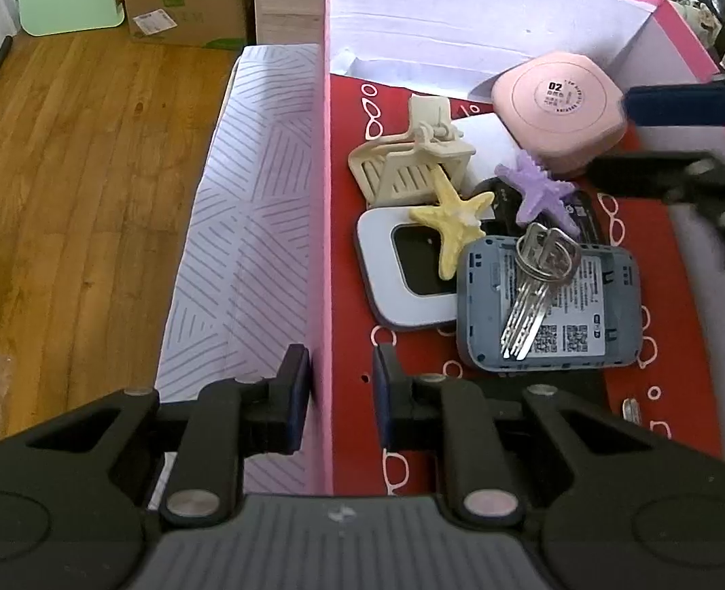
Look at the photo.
### Camera distance of the wooden floor at [60, 158]? In millimeters, please. Digits only.
1033

### What depth does the camera see the yellow starfish at [454, 220] at? In millimeters, please. Digits only.
220

### Find the depth of the point at [55, 71]. In millimeters, please. Digits only.
1141

### Check which of the purple starfish at [539, 190] and the point at [260, 54] is farther from the camera.
point at [260, 54]

### how far apart the point at [260, 54] and the point at [538, 47]
In millimeters, please. Digits only.
170

### Can you estimate how far the purple starfish at [539, 190] is from the pink round case at [559, 105]? In millimeters, please. Digits only.
57

